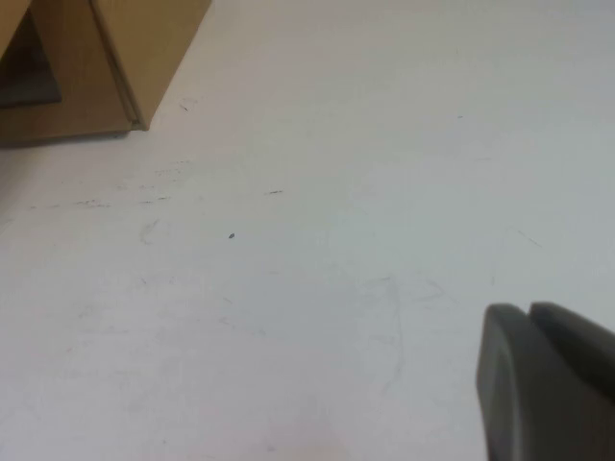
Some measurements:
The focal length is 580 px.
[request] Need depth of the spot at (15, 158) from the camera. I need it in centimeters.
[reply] 48.5 cm
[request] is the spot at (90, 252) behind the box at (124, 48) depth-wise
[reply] no
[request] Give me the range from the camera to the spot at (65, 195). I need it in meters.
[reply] 0.431 m
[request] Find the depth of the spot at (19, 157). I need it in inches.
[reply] 19.1 in
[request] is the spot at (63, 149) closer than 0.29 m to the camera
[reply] no
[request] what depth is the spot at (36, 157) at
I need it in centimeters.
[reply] 48.2 cm
